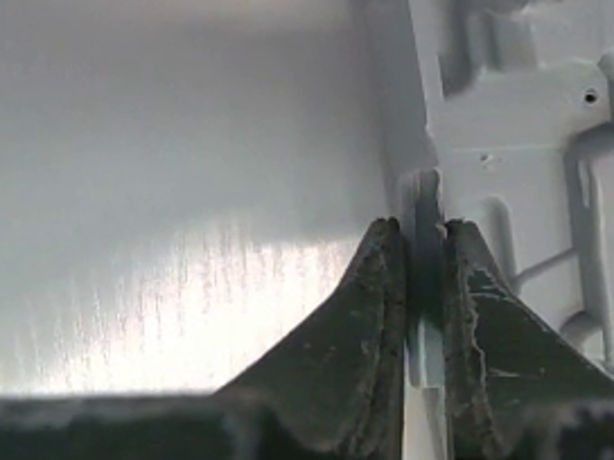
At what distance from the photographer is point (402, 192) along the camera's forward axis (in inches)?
6.30

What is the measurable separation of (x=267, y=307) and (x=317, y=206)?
0.071 feet

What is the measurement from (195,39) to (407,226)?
0.049m

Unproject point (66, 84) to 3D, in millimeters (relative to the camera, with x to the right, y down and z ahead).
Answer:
(-38, -24, 147)

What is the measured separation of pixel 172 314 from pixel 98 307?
13mm

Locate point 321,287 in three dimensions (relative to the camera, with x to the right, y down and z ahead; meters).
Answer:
(0.003, 0.011, 0.179)

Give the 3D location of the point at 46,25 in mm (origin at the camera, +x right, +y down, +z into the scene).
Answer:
(-41, -33, 143)

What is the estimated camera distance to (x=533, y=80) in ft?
0.555

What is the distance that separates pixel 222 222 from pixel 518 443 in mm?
129

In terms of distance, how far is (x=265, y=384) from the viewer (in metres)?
0.085

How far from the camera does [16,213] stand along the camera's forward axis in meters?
0.150

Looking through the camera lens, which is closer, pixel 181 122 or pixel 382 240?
pixel 382 240

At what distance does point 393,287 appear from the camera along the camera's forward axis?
0.373 ft

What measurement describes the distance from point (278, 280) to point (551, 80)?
6.7cm

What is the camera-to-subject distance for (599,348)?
19.3cm

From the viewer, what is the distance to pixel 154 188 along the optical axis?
0.520ft

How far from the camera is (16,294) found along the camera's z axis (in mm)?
154

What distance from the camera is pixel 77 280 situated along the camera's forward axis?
0.157 m

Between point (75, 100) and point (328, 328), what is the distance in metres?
0.070
